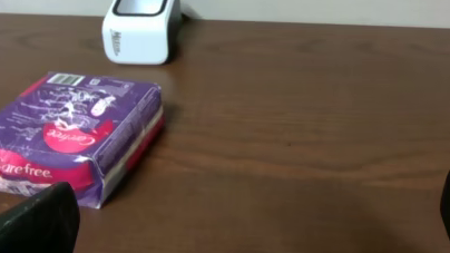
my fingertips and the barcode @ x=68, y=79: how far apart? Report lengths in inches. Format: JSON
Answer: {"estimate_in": 12.3}
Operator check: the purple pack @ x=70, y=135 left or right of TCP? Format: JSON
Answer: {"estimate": "left"}
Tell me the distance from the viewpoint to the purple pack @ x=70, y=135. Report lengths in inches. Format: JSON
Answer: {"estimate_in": 11.0}
